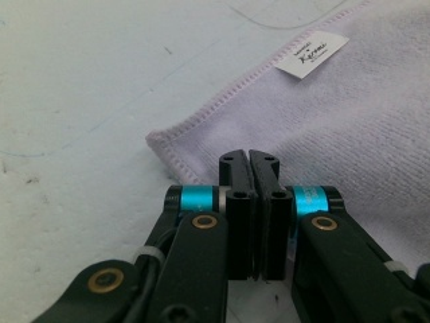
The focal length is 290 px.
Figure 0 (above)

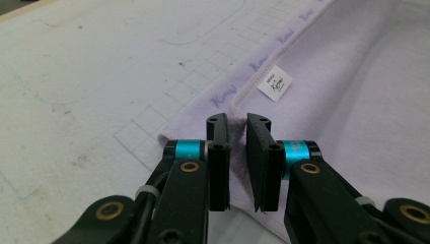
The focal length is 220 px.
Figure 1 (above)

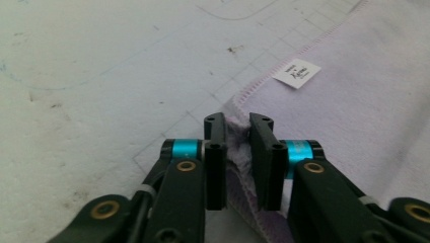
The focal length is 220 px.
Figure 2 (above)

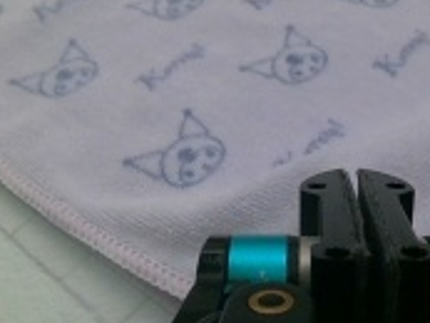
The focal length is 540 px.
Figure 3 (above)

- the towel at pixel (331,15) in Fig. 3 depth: 0.211 meters
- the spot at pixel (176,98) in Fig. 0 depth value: 0.132 meters
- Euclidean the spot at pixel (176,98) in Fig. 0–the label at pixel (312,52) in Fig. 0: 0.062 meters
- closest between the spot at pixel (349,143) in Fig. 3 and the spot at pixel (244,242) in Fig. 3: The spot at pixel (244,242) in Fig. 3
